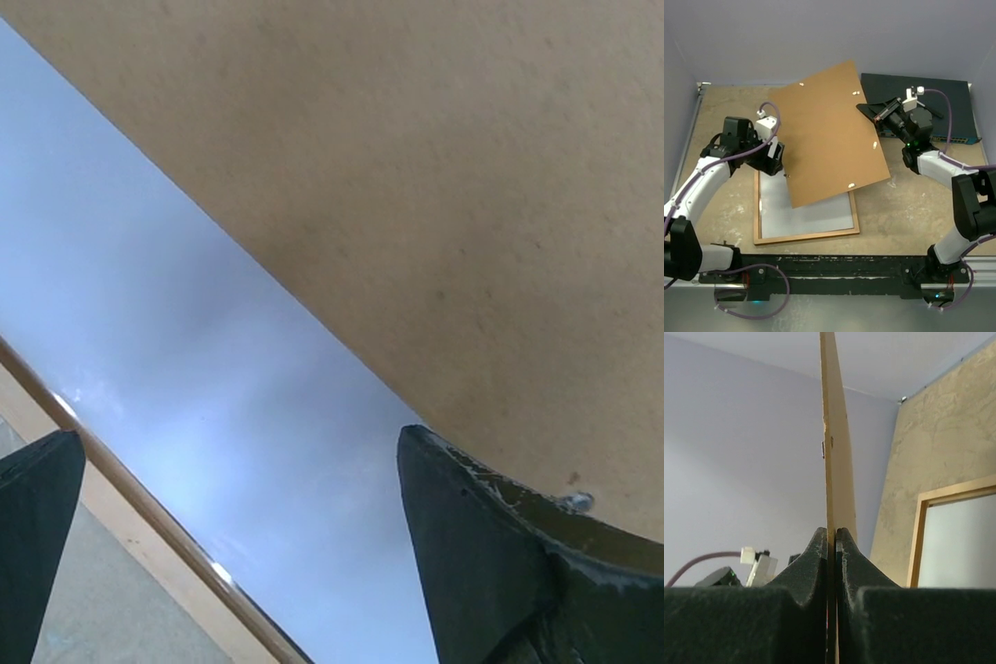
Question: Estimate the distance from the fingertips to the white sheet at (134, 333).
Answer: The white sheet at (134, 333) is located 12.1 cm from the end effector's fingertips.

